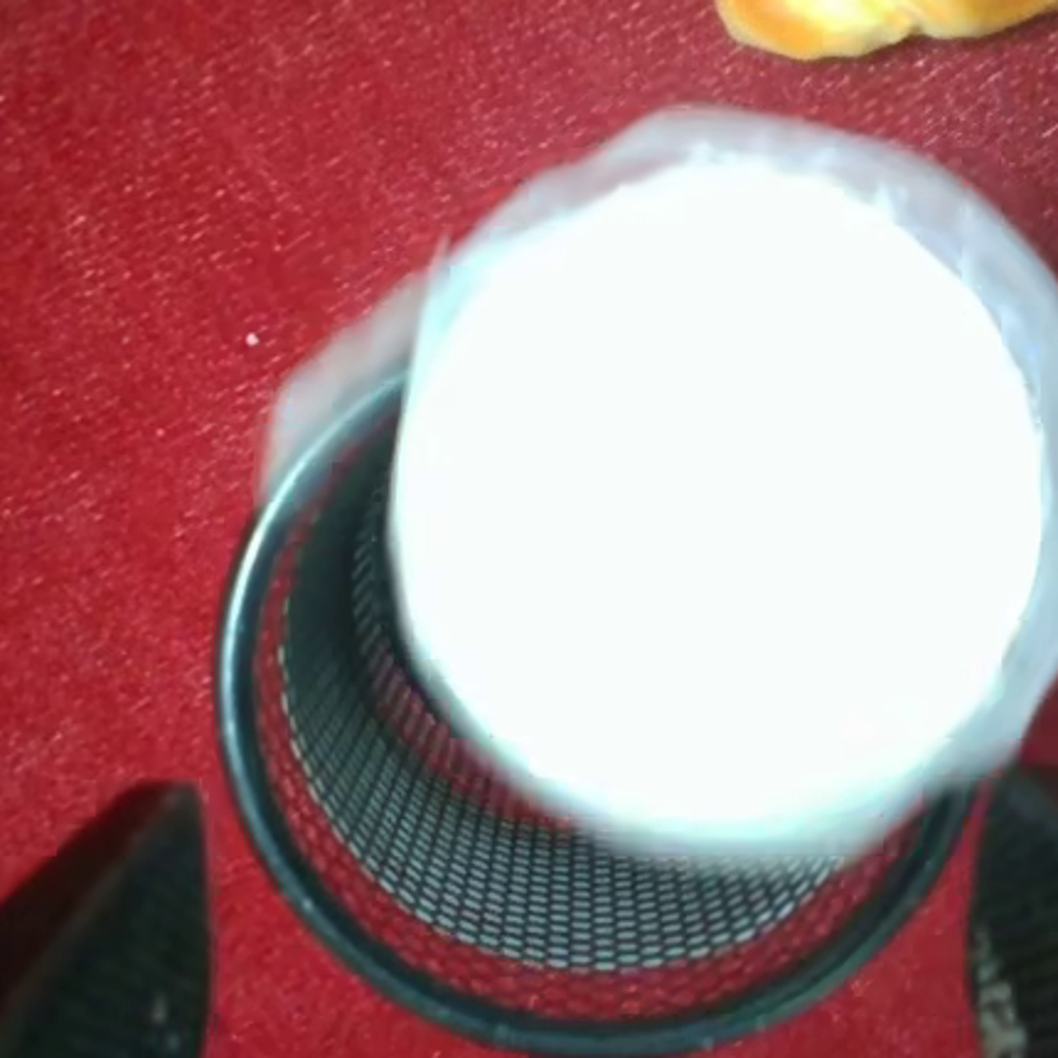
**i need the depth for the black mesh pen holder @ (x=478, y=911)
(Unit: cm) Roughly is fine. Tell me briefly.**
The range from the camera to the black mesh pen holder @ (x=478, y=911) is 20 cm.

